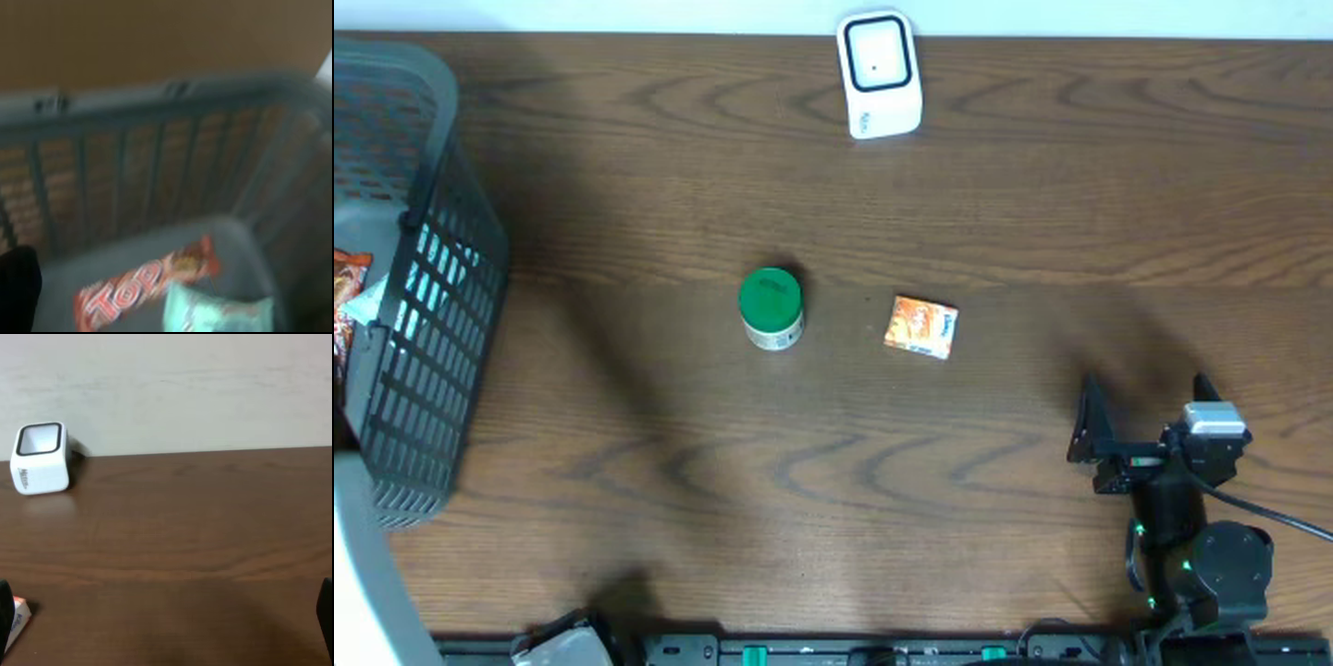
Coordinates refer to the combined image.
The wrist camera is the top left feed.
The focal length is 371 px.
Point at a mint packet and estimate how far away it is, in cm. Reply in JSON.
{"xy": [215, 316], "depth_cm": 41.9}
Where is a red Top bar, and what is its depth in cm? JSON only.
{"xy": [148, 284], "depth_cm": 43.2}
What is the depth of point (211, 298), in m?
0.437
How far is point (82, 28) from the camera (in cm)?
38.5
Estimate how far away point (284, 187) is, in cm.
43.3
